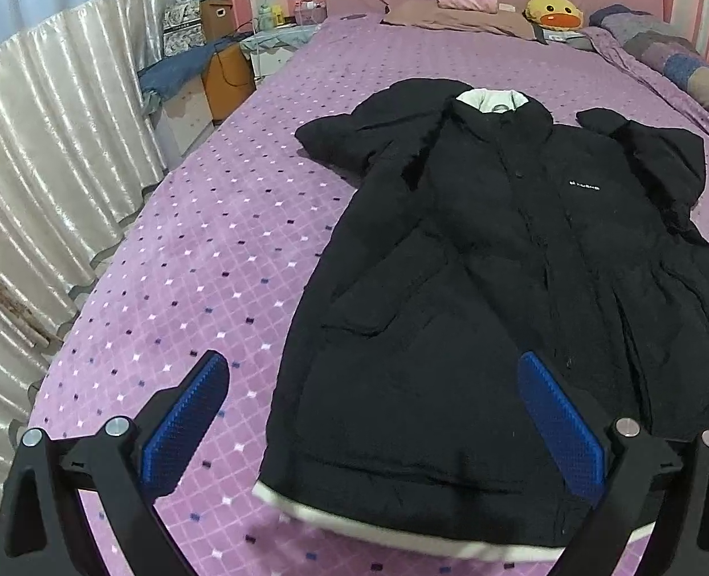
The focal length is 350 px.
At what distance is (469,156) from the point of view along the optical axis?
1.570 ft

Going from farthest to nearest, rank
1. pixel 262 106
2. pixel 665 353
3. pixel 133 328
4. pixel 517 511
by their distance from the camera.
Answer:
pixel 262 106 > pixel 133 328 > pixel 665 353 > pixel 517 511

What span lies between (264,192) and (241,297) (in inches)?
7.44

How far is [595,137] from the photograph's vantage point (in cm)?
49.0

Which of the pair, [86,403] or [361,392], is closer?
[361,392]

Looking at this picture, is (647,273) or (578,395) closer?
(578,395)

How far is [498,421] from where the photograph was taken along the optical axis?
22.8 centimetres

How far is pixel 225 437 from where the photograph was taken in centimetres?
28.4

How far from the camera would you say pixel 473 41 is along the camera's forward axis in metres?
1.021

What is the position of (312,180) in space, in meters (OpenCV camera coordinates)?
(-0.063, -0.157, 0.501)

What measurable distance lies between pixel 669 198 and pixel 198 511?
2.239 feet

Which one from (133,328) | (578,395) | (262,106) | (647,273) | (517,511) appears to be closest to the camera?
(578,395)

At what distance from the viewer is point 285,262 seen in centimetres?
40.7

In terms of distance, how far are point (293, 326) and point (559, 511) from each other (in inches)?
10.53

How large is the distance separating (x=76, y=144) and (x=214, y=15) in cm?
115.7

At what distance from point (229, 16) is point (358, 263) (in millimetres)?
2113

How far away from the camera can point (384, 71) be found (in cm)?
80.0

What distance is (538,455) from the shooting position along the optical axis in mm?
212

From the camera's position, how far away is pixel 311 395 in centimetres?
25.2

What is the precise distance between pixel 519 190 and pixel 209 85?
1.751m

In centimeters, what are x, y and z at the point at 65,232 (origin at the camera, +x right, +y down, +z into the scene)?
(-103.1, -16.8, 93.1)

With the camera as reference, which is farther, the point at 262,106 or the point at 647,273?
the point at 262,106

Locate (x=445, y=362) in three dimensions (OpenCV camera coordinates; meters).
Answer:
(0.070, 0.059, 0.265)
